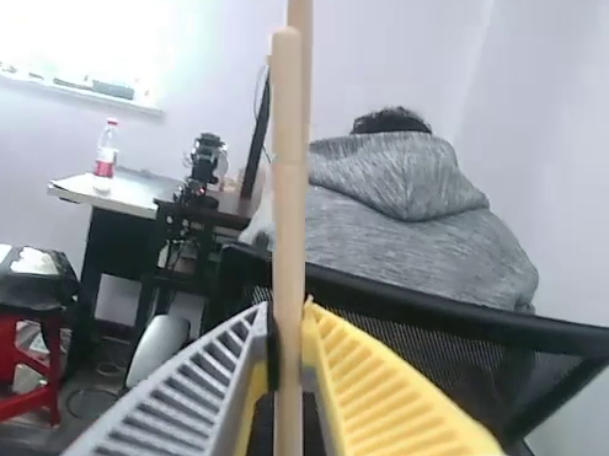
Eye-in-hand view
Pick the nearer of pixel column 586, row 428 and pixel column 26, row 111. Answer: Pixel column 586, row 428.
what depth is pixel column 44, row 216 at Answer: 2.04 metres.
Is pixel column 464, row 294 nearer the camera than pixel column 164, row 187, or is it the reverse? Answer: Pixel column 464, row 294.
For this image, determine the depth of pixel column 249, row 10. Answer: 1.92 metres.
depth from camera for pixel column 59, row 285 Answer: 1.52 metres.
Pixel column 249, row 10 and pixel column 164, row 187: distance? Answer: 0.68 metres.
